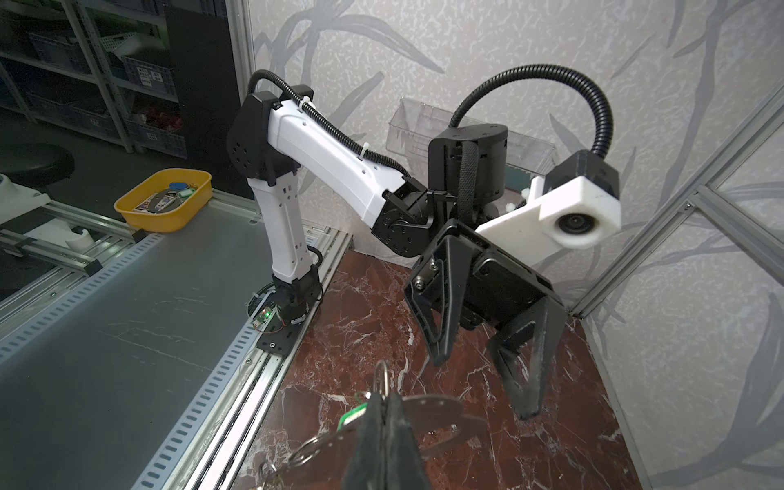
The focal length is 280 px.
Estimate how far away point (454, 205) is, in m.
0.273
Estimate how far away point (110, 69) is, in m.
2.090
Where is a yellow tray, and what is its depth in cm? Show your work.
Pixel: (164, 221)
Opposite edges: (132, 226), (207, 172)
Apparent span = sqrt((207 - 132)**2 + (226 - 172)**2) = 92 px
Real span ~ 25.5 cm
Depth = focal length * real span / apparent span = 280 * 25.5 / 92 = 77.6 cm
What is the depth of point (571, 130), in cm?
59.0
